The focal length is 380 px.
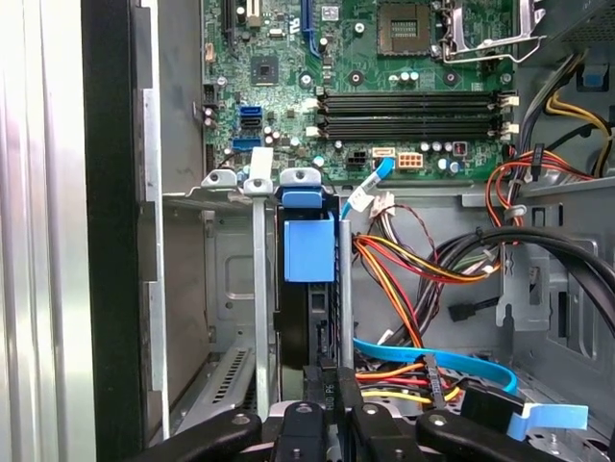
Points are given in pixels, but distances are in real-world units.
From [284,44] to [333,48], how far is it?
0.127 feet

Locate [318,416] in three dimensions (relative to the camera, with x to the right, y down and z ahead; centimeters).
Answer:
(0.3, 5.1, 10.8)

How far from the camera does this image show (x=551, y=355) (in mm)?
261

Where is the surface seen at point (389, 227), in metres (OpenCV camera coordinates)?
(0.062, -0.006, 0.289)

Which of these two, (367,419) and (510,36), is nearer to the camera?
(367,419)

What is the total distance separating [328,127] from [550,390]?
9.67 inches

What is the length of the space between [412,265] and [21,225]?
32.1 centimetres

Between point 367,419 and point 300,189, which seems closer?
point 367,419

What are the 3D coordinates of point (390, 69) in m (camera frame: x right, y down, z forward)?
(0.066, -0.131, 0.299)

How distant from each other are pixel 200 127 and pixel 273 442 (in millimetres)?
252

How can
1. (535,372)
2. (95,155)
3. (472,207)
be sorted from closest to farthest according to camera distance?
(95,155) → (535,372) → (472,207)

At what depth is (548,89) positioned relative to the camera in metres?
0.28

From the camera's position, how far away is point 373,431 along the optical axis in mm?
98

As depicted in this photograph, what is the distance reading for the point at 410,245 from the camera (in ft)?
1.03

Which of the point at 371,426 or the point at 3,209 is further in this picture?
the point at 3,209

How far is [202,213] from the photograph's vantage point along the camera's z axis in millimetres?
304

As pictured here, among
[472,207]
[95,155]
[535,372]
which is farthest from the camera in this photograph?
[472,207]

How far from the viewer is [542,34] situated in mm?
272

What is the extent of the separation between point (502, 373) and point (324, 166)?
19.2cm

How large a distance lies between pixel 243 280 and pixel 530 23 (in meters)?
0.29

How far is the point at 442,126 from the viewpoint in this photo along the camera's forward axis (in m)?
0.29

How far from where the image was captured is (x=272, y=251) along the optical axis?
17.0 cm

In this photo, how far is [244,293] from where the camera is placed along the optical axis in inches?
12.52
